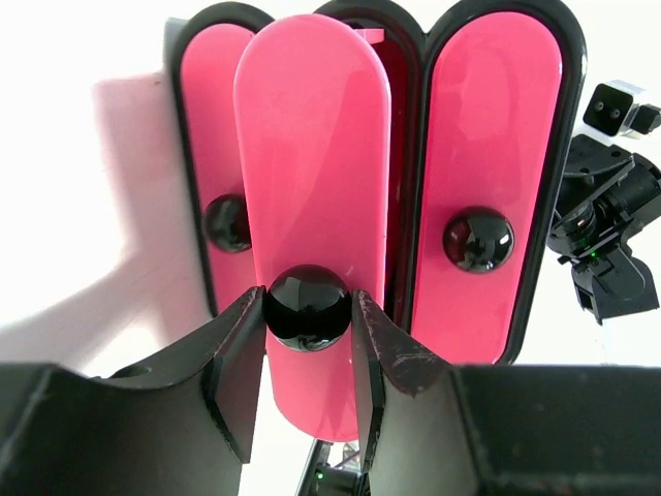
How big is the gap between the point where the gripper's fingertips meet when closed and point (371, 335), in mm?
55

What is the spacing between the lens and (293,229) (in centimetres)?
14.7

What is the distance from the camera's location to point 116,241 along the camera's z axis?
0.561 ft

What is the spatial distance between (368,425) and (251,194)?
8.8 cm

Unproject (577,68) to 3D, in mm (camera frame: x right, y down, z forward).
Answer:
(100, -72, 157)

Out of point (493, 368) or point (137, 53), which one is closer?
point (493, 368)

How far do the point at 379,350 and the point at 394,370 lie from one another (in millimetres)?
13

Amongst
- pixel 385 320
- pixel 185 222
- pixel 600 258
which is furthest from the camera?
pixel 600 258

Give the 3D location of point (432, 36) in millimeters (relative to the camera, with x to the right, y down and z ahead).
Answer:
(45, -89, 166)

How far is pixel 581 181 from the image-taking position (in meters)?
0.357

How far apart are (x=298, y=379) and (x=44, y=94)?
146 mm

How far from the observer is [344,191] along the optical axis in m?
0.137

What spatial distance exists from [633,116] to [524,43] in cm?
30.2

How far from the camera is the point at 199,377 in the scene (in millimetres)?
71

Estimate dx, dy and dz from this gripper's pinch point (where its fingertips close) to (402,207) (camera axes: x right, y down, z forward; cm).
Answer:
(4.4, -3.8, 4.5)

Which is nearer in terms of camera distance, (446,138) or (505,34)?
(505,34)

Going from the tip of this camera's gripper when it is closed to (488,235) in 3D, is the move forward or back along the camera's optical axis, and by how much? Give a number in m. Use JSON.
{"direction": "forward", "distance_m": 0.026}

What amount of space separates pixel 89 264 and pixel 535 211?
0.627ft

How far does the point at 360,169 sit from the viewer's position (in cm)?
13.3

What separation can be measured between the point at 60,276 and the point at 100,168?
0.045 meters

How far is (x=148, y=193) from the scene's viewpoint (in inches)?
7.42

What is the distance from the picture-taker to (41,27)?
13.1 cm

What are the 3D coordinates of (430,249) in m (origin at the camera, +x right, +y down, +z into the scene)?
(0.053, -0.001, 0.199)

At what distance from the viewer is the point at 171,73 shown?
7.74 inches

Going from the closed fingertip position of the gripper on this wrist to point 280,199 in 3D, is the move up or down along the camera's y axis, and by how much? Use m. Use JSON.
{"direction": "up", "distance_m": 0.035}

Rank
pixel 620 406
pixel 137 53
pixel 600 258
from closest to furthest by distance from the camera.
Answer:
pixel 620 406
pixel 137 53
pixel 600 258

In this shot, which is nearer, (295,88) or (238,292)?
(295,88)
